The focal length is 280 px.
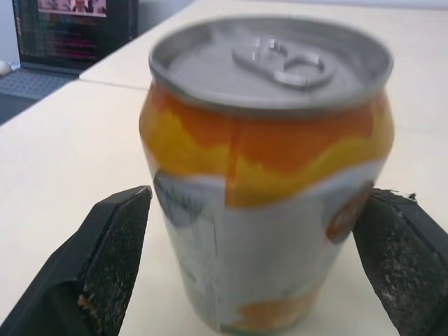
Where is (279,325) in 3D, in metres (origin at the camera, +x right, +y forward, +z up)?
(0.020, 0.101, -0.058)

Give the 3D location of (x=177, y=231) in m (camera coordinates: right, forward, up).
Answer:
(-0.014, 0.081, -0.018)

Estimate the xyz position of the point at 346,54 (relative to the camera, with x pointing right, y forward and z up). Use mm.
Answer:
(32, 72, 30)

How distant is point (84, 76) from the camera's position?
0.298 m

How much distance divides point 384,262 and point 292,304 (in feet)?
0.109

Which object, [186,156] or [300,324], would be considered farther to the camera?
[300,324]

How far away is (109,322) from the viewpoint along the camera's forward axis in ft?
0.216

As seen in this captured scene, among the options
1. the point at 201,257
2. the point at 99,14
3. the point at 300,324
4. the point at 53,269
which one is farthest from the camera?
the point at 99,14

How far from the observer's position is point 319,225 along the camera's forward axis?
2.60 inches

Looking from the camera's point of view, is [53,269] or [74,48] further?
[74,48]

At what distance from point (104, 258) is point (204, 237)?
24 millimetres

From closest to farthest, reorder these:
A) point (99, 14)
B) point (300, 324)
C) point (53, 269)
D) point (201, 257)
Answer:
point (53, 269) → point (201, 257) → point (300, 324) → point (99, 14)

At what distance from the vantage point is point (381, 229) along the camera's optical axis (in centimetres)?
7.7

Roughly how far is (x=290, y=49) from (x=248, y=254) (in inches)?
2.12

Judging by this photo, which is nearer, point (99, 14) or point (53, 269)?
point (53, 269)

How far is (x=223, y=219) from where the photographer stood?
0.209 ft

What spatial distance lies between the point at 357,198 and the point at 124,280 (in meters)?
0.065

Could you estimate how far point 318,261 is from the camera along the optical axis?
0.257ft

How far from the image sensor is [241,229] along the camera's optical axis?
65 mm

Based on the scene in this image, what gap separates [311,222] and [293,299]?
3.9cm

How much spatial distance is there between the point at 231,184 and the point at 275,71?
1.24 inches

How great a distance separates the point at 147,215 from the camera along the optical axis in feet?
0.309

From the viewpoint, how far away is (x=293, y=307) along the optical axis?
93mm
